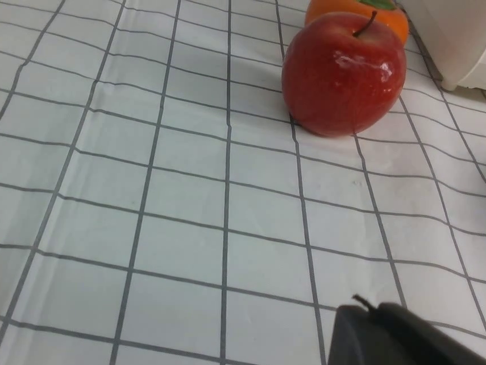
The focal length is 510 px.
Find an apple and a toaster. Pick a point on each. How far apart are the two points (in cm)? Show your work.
Apple: at (342, 74), depth ≈ 29.3 cm
Toaster: at (478, 45), depth ≈ 39.5 cm
Difference in the image plane ≈ 14.8 cm
Depth difference = 39.5 - 29.3 = 10.2 cm
Straight-line distance = √(difference in the image plane² + depth difference²) = √(14.8² + 10.2²) = 18.0 cm
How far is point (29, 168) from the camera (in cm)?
26.7
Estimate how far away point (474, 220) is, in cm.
31.8
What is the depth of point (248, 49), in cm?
41.4
